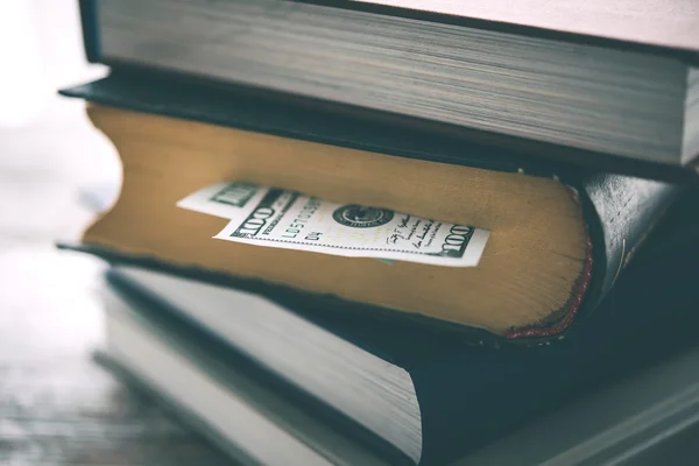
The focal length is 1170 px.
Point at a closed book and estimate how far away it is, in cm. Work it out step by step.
Pixel: (376, 171)
Endpoints: (64, 92), (628, 260)
Size in pixels = √((628 − 64)² + (260 − 92)²) = 588 px
True size ≈ 14.0 cm
Depth = focal length × true size / size in pixels = 1170 × 14.0 / 588 = 27.9 cm
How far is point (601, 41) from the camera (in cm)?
24.1
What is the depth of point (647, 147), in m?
0.245
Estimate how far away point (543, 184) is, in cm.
25.5
